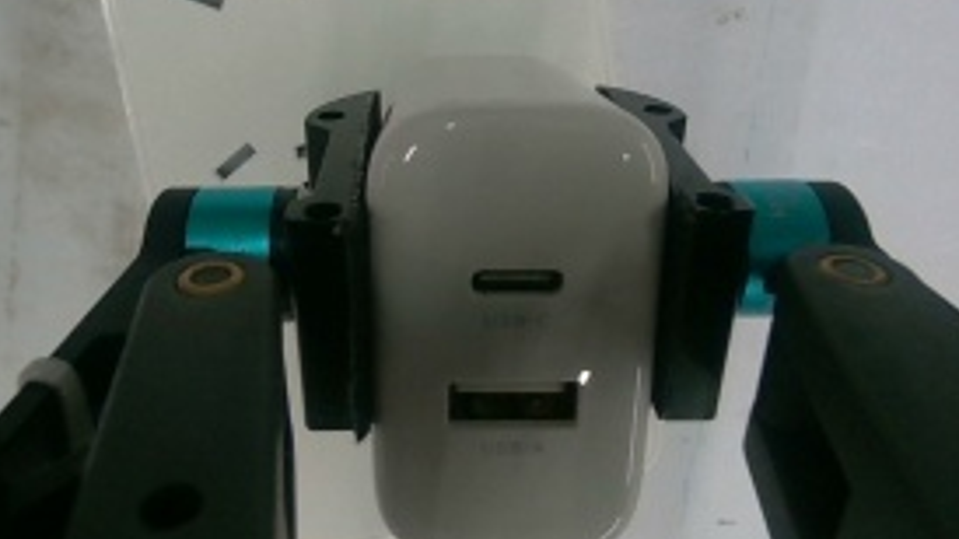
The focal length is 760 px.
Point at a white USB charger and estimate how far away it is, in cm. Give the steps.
Location: (509, 320)
Endpoints: (376, 308), (656, 308)
Size in the image = 656 − 376 = 280 px
Real size ≈ 3.2 cm
Distance = focal length × real size / size in the image = 760 × 3.2 / 280 = 8.7 cm
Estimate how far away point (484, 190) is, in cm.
8.3
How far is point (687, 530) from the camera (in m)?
0.189
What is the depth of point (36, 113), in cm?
15.3
